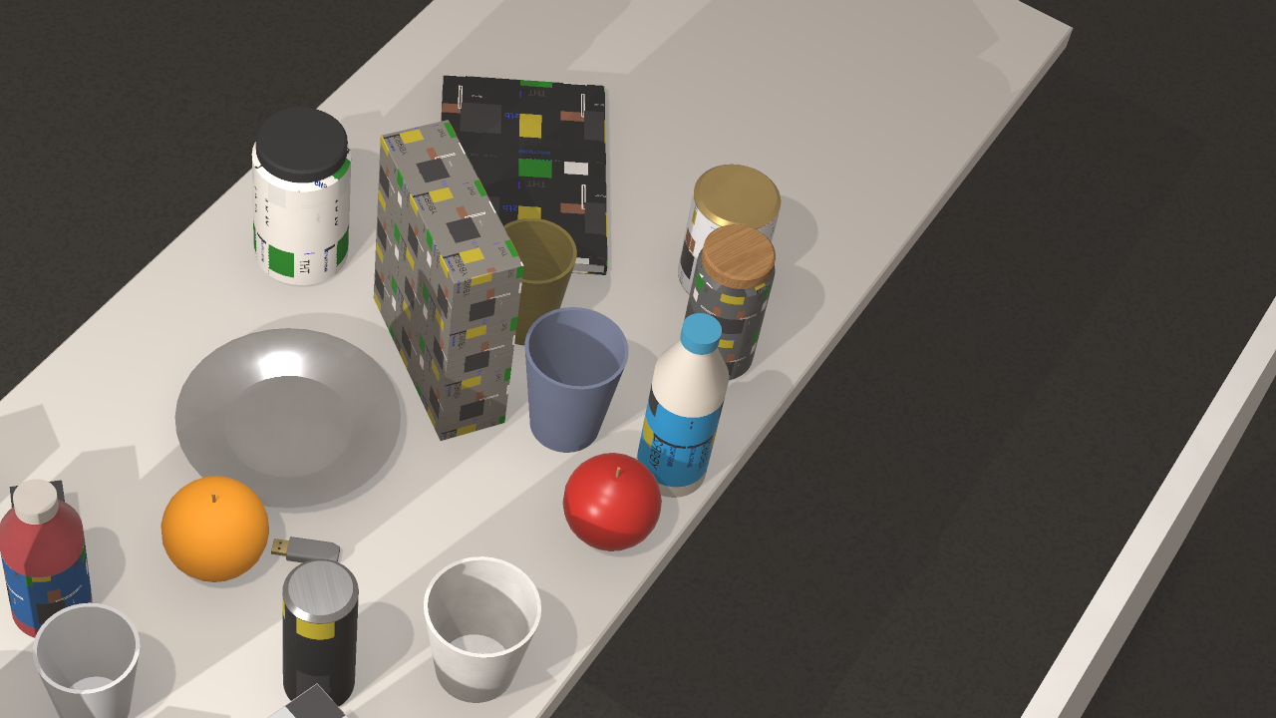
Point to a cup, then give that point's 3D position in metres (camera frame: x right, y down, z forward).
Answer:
[88, 660], at (-0.401, 0.220, 1.667)

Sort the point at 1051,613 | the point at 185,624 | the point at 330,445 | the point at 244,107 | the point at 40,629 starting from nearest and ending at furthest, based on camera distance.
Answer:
1. the point at 40,629
2. the point at 185,624
3. the point at 330,445
4. the point at 1051,613
5. the point at 244,107

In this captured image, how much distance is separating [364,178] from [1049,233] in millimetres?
1207

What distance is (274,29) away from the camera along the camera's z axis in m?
3.007

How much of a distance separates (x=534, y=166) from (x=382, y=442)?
335mm

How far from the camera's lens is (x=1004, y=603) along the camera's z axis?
2586 mm

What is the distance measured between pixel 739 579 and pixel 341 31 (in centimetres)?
96.3

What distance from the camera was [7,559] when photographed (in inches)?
64.12

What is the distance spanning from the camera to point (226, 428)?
6.010ft

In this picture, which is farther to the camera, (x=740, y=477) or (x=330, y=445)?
(x=740, y=477)

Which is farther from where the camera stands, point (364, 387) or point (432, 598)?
point (364, 387)

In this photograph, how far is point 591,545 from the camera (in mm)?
1784

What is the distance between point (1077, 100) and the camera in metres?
3.106

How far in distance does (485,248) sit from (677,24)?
54.5 centimetres

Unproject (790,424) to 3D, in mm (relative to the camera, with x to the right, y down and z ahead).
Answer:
(180, 77, 2707)

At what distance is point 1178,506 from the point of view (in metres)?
1.593

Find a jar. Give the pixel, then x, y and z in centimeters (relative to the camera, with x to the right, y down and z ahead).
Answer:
(734, 289), at (7.7, -5.6, 183.0)

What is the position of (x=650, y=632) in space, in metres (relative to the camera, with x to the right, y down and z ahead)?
(0.014, 0.300, 2.507)

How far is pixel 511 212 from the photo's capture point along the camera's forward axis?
199.7 centimetres
